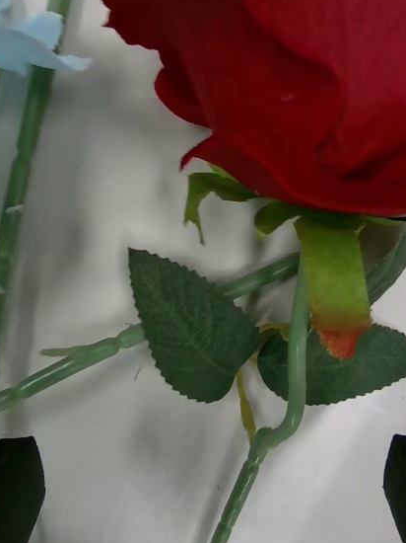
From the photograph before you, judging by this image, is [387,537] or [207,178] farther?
[387,537]

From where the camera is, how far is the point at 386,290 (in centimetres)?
12.7

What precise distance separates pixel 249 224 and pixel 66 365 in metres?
0.082

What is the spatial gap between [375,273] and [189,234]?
0.061 meters

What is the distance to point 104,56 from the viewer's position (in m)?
0.115

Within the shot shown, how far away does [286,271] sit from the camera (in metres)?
0.127

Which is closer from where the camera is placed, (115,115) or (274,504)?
(115,115)

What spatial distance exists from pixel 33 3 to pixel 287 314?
125 mm

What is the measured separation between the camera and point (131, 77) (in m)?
0.116

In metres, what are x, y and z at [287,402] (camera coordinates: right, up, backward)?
(0.030, -0.046, -0.139)

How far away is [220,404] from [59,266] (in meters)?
0.074

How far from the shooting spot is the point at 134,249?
128 mm

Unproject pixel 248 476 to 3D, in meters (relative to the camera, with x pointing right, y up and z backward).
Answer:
(0.017, -0.077, -0.147)

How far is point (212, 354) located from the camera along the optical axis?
0.413 feet

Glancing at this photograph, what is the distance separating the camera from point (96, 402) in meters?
0.143

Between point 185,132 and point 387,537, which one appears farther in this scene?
point 387,537

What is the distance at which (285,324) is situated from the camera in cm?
13.1

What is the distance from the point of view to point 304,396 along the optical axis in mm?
133

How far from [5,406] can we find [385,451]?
0.461ft

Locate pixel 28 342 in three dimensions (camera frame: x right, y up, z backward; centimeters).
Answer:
(-6.2, -2.5, -13.9)
